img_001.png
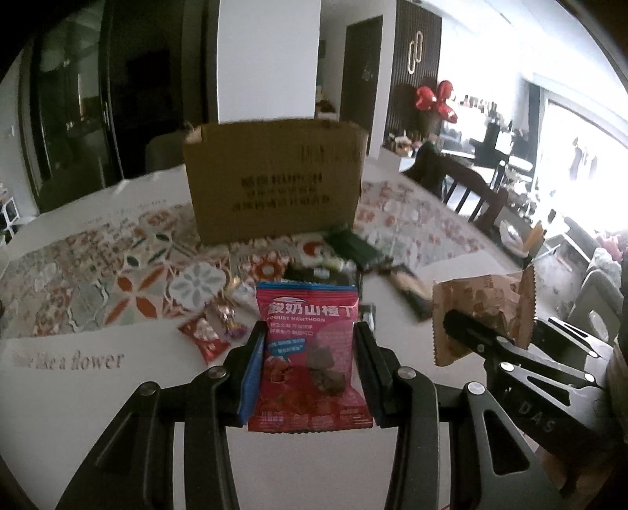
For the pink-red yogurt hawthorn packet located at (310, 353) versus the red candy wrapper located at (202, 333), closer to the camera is the pink-red yogurt hawthorn packet.
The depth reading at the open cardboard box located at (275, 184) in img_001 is 11.3 in.
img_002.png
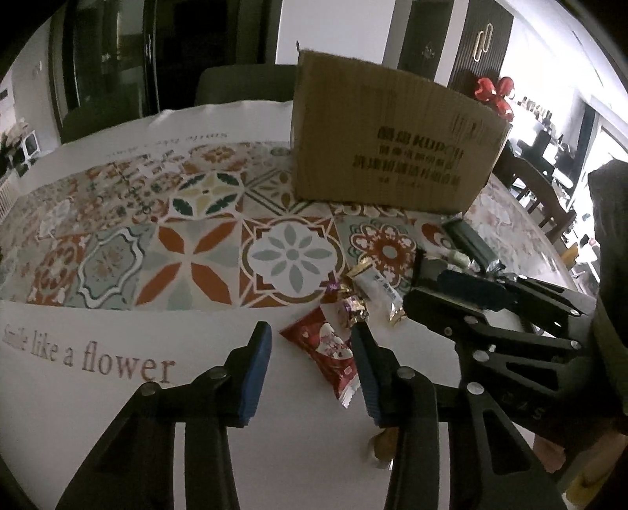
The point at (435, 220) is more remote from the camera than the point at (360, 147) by 2.6 in.
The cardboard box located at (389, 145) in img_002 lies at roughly 7.6 in from the camera.
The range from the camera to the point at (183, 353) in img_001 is 7.8 in.
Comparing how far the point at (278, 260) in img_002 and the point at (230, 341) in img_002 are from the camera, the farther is the point at (278, 260) in img_002.
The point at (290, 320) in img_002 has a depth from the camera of 6.5 in.
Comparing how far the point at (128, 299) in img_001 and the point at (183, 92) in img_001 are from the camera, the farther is the point at (183, 92) in img_001.
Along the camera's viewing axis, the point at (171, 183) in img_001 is 20.2 in out.
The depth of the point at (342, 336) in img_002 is 6.1 in.
